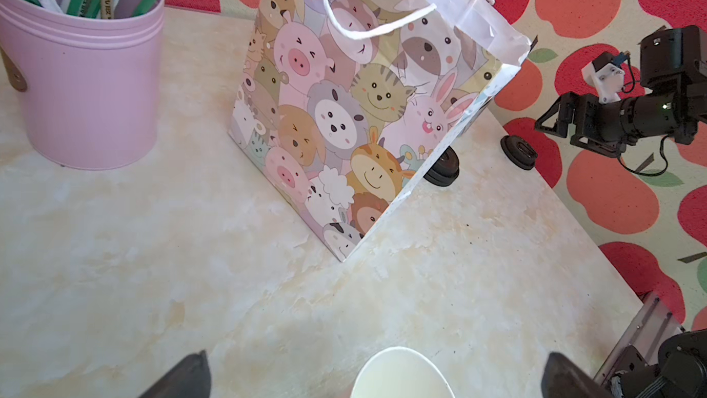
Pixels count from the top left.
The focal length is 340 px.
**Question:** Should the gripper be moved down or up in the picture so that it moves toward the bag at (380, 56)? Format: JSON
**Answer:** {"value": "up"}

**Question:** Does the gripper overshoot the bag at (380, 56) with its fingertips when it advances 40 cm in its pointing direction? Format: JSON
**Answer:** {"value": true}

